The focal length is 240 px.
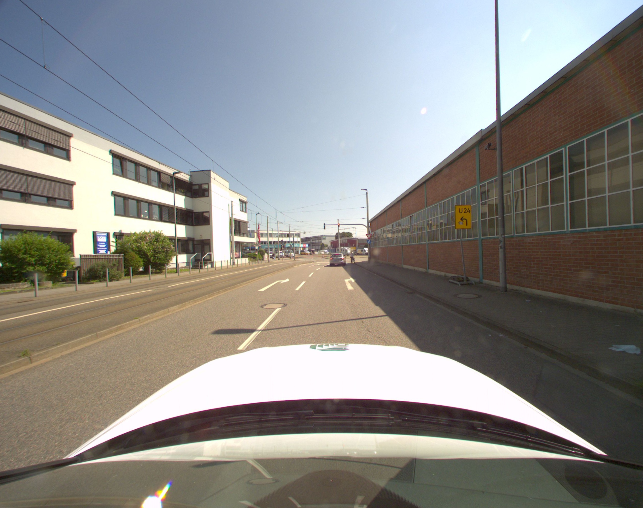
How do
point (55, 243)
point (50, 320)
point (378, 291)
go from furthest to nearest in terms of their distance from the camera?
point (55, 243), point (378, 291), point (50, 320)

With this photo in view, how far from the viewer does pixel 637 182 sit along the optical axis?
4.60 m

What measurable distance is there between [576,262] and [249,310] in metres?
8.05

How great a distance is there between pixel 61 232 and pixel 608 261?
26903mm

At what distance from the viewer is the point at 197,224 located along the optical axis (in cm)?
3538

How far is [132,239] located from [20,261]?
7424 mm

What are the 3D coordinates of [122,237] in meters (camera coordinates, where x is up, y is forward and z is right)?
(1.27, 20.95, -17.76)

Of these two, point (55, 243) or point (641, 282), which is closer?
point (641, 282)

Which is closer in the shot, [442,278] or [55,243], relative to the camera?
[442,278]

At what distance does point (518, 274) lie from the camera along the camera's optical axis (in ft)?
23.8

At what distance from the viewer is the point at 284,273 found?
19.3 metres

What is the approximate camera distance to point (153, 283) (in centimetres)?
1329

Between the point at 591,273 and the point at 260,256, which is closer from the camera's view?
the point at 591,273

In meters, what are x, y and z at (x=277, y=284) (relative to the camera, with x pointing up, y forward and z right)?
(-1.58, 12.19, -2.48)

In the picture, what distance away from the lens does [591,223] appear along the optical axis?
5135mm

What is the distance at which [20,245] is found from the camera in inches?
484

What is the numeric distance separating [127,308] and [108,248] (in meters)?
18.2

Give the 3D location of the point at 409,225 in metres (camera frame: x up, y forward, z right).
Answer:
(1.91, 16.86, 5.85)

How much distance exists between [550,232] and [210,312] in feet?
29.8

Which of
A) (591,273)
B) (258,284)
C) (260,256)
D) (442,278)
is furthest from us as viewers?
(260,256)

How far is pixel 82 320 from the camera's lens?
5588 millimetres

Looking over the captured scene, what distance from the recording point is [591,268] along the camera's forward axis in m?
5.22

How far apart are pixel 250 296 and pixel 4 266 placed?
1378 centimetres
